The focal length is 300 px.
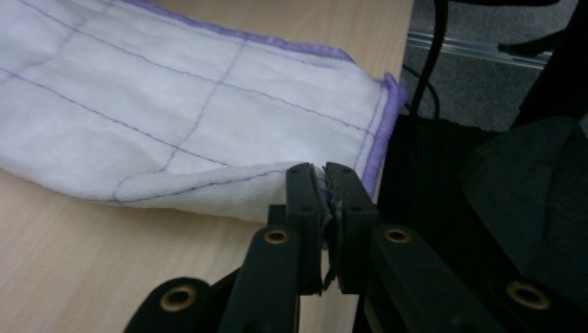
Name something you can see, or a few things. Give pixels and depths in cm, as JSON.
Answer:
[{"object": "cloth", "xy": [172, 125], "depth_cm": 15.3}]

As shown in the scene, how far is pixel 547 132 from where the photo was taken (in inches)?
8.42

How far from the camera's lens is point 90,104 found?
0.510 ft

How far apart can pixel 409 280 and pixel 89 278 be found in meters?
0.13

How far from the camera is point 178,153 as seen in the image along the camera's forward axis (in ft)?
0.46

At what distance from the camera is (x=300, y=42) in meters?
0.19

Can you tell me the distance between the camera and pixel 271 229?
0.235 feet

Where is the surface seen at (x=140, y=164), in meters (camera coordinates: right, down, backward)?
(-0.068, -0.001, -0.133)

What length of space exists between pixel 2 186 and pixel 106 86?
0.07 m

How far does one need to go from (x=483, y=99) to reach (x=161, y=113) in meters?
0.94

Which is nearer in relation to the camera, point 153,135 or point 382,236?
point 382,236

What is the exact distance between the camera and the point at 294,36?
0.20 metres

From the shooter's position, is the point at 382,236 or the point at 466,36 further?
the point at 466,36

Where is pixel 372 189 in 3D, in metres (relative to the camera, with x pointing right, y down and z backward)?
(0.033, 0.009, -0.127)

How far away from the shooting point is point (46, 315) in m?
0.12

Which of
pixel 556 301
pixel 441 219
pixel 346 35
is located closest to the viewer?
pixel 556 301

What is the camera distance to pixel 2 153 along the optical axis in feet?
0.43
